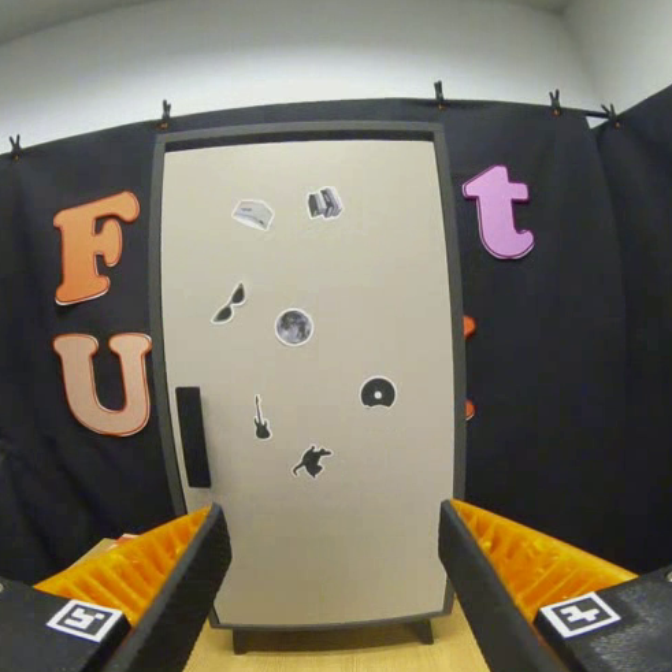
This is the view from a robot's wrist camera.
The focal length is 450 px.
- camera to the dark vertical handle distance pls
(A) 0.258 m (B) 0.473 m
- B
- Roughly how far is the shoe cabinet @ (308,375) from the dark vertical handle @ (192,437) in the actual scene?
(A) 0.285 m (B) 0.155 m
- B
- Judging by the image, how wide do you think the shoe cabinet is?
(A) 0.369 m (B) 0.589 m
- A
